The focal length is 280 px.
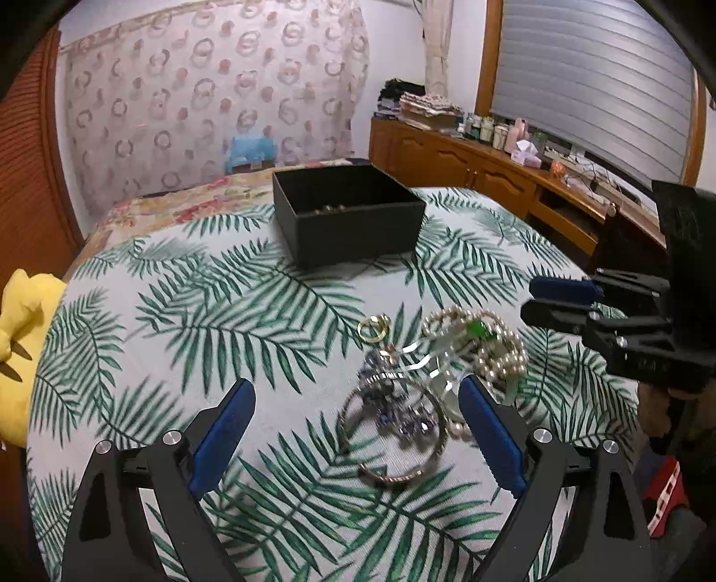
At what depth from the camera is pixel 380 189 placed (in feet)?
1.04

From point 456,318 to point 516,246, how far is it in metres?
0.20

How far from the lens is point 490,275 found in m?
0.27

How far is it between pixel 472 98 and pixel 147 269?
2.13 meters

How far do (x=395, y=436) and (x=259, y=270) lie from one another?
0.18 metres

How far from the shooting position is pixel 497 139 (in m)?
1.29

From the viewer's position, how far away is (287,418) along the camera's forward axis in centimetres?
15.1

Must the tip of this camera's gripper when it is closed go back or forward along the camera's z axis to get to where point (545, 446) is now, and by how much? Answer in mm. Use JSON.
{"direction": "back", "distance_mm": 70}

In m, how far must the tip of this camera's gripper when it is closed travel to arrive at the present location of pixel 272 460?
0.07

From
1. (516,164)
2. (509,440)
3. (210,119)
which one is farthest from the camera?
(210,119)

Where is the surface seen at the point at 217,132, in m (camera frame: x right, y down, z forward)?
(-0.992, -1.212, 1.477)

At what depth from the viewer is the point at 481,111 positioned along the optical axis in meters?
1.42

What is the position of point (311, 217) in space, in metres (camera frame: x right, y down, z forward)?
(-0.037, -0.069, 0.209)

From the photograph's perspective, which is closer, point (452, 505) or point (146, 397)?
point (452, 505)

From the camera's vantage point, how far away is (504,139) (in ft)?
4.12

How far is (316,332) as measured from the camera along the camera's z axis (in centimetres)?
19.9

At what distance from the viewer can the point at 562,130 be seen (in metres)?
1.03

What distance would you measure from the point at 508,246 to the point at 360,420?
0.30m

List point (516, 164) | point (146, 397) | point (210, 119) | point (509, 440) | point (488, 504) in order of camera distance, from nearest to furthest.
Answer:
1. point (509, 440)
2. point (488, 504)
3. point (146, 397)
4. point (516, 164)
5. point (210, 119)

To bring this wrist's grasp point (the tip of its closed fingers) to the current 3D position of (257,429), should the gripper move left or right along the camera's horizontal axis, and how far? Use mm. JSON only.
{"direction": "left", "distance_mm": 59}

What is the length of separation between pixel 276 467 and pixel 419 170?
6.149ft

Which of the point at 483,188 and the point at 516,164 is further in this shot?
the point at 483,188

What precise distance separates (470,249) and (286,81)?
1999mm

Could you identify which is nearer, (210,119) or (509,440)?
(509,440)

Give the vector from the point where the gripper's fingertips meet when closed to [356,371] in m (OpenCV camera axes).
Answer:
(0.000, 0.009, 0.048)

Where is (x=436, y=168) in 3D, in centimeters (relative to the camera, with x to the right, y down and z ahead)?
(48.6, -84.0, 149.8)

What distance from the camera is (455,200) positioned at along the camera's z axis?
41.4 cm
